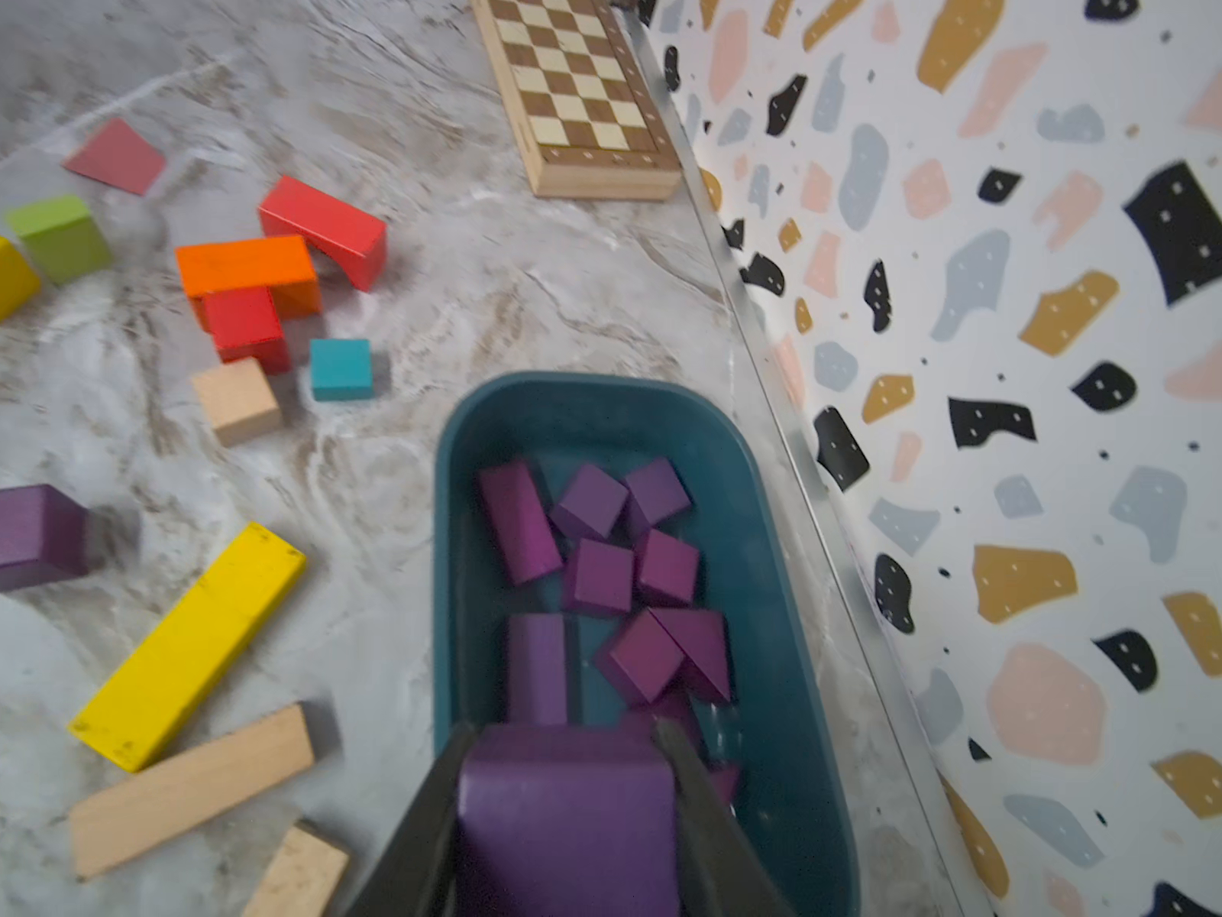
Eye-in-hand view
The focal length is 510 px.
Q: Which edge of the photo, right or left, is the yellow block located at x=161, y=682 farther from?
A: right
Q: If you cut the photo in half but wanted to keep the purple brick located at x=14, y=539, which half would you throw away, left or right?
A: right
Q: Laying a cloth over one half of the frame, right or left, which half leaves the purple brick located at x=14, y=539 uncovered?
A: right
Q: If the photo were a map with north at the top, would the yellow block located at x=161, y=682 be north of the purple brick located at x=14, y=539?
A: no
